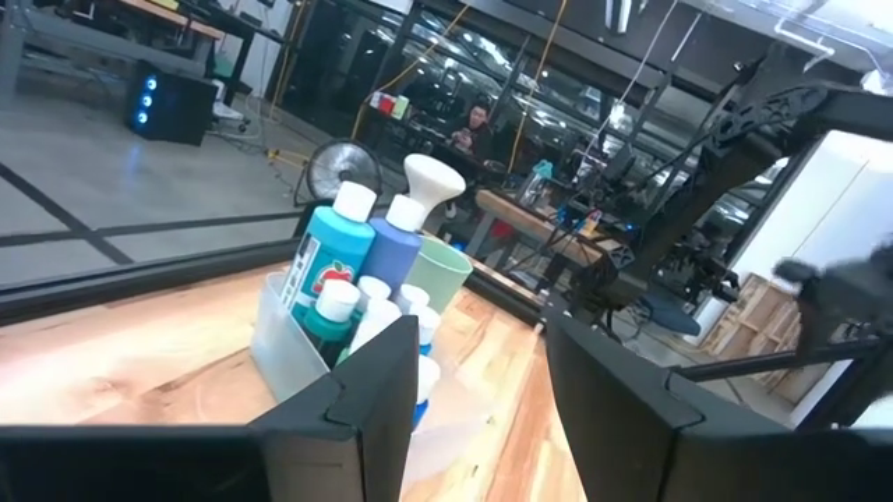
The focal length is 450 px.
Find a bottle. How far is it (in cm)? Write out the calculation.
Location: (395, 248)
Endpoints: (375, 275), (413, 199)
Size in pixels = sqrt((413 - 375)^2 + (275 - 199)^2) = 85 px
True size: about 7.1 cm
Distance = focal length * true size / size in pixels = 450 * 7.1 / 85 = 37.6 cm
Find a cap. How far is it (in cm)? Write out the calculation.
Location: (355, 200)
Endpoints: (338, 194), (370, 208)
Size in pixels = sqrt((370 - 338)^2 + (208 - 194)^2) = 35 px
True size: about 2.6 cm
Distance = focal length * true size / size in pixels = 450 * 2.6 / 35 = 33.4 cm
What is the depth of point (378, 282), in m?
0.36
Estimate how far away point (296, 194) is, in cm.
352.3
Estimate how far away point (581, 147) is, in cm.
438.7
